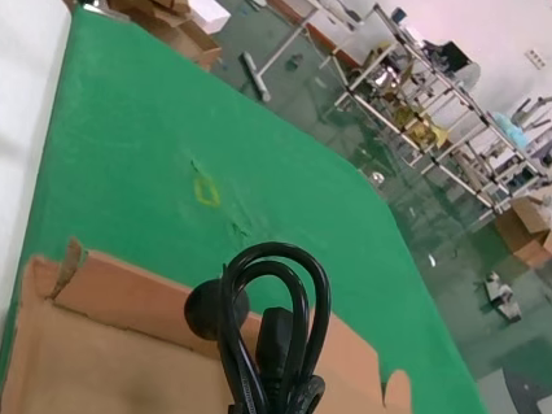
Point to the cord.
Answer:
(271, 347)

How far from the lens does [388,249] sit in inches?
30.91

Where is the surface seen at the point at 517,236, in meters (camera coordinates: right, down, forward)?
(2.342, 0.297, 5.120)

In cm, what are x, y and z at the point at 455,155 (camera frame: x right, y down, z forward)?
(185.8, -53.3, 549.4)

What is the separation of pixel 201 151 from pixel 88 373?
337 millimetres

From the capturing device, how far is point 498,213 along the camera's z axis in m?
5.34

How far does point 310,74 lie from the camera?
4494 millimetres

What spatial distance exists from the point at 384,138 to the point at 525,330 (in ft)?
6.47

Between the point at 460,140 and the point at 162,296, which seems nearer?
the point at 162,296

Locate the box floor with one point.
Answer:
(96, 413)

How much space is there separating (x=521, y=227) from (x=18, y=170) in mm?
5416

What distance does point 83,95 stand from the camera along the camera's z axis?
1.654 feet

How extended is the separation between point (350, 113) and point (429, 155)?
100.9 centimetres

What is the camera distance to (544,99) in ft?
18.36

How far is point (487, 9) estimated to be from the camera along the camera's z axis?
207.25 inches

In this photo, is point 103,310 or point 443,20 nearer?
point 103,310

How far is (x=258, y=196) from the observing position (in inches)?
24.32

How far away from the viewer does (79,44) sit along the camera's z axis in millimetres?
564

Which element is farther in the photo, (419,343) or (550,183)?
(550,183)
